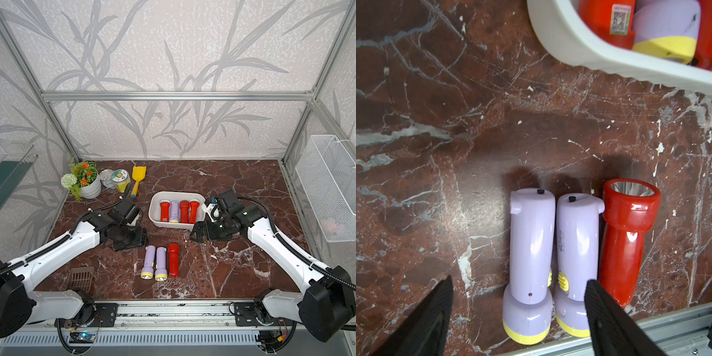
**Question:** The outer lilac flashlight at column 532, row 246: left or right of the hand?
**Answer:** The outer lilac flashlight at column 532, row 246? right.

**Question:** What distance along the pointing axis separates the jaws from the outer lilac flashlight at column 532, row 246? I need it in metres. No need to be exact.
**Answer:** 0.05 m ahead.

